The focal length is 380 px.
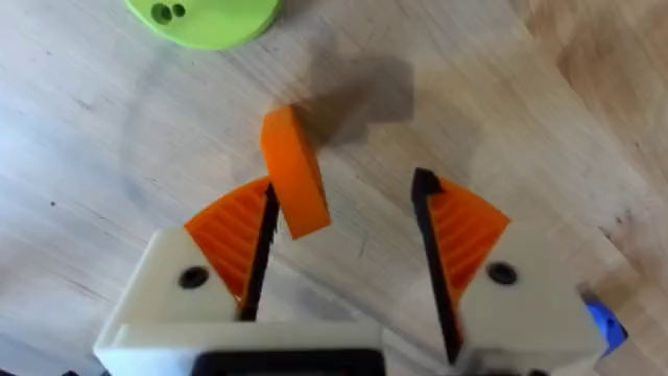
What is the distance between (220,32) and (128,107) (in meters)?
0.078

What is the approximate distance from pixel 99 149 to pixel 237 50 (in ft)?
0.354

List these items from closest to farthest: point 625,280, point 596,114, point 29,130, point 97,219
point 29,130 → point 97,219 → point 596,114 → point 625,280

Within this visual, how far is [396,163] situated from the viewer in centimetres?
27.7

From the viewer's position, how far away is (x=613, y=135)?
0.298m

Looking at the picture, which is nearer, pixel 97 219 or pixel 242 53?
pixel 242 53

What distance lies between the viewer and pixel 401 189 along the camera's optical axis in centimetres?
28.6

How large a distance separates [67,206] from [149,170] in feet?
0.197

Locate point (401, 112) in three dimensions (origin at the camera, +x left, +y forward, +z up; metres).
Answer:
(-0.043, 0.263, 0.049)

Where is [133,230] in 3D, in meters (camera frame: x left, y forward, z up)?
(0.142, 0.266, -0.033)

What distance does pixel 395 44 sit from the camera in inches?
9.64

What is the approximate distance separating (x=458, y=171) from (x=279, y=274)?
0.158 meters

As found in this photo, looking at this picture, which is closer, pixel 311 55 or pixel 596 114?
pixel 311 55

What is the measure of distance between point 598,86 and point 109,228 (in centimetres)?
36.2

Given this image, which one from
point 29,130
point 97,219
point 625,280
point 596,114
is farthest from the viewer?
point 625,280

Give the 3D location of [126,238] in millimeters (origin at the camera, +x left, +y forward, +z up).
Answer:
(148, 267, -39)

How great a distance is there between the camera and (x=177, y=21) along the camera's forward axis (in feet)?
0.662

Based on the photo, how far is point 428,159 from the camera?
28.0 cm

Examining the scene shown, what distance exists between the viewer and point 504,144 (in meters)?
0.286

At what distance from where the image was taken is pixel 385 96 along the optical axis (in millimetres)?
257

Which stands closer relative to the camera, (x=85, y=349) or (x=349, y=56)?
(x=349, y=56)

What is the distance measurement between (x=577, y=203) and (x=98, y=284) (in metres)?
0.380

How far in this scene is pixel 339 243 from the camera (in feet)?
0.971
